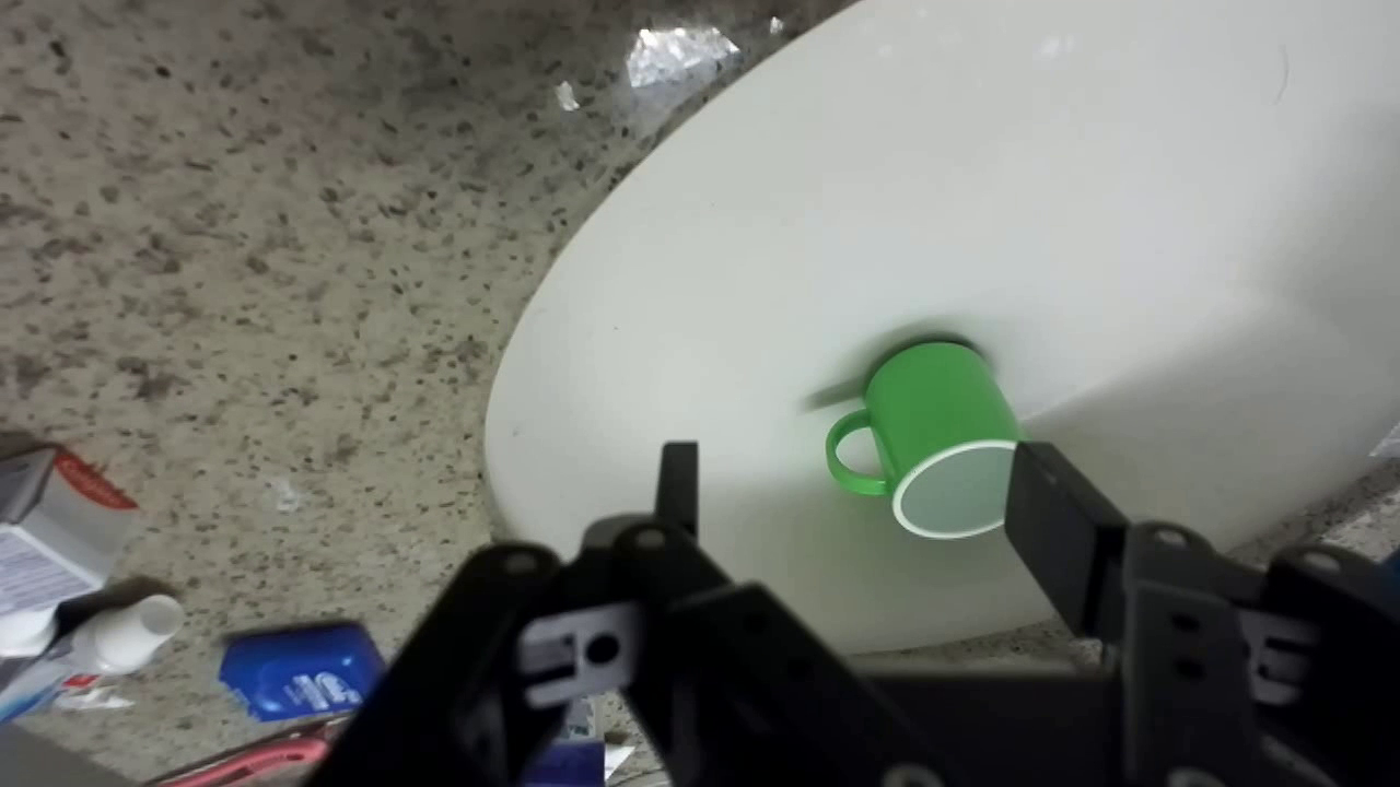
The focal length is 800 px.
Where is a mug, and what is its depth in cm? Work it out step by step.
Position in the image: (937, 398)
Edges: (893, 511), (989, 367)
Span in pixels = √((989 - 893)² + (511 - 367)²) = 173 px
True span ≈ 9.2 cm
Depth = focal length · true span / span in pixels = 800 · 9.2 / 173 = 42.5 cm
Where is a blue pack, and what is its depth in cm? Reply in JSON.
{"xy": [302, 669], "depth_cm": 30.0}
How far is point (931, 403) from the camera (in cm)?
41.0
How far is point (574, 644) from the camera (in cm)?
11.4
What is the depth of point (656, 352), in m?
0.384
